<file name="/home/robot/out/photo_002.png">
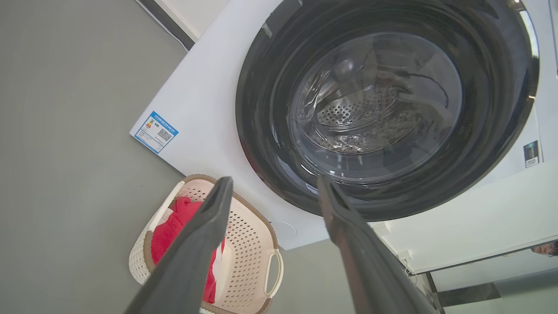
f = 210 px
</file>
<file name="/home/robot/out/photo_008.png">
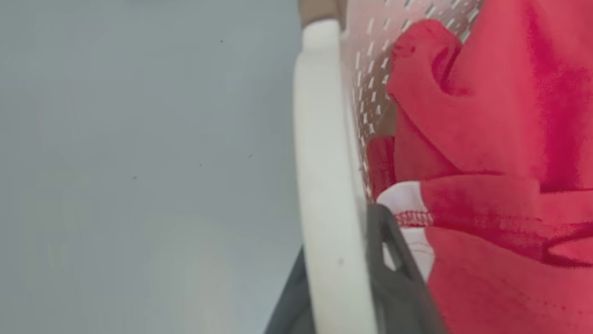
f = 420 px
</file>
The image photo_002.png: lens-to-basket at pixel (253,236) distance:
54.0 cm
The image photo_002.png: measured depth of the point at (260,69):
33.8 cm
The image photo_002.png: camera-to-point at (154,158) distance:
52.8 cm
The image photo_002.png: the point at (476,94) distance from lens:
32.1 cm
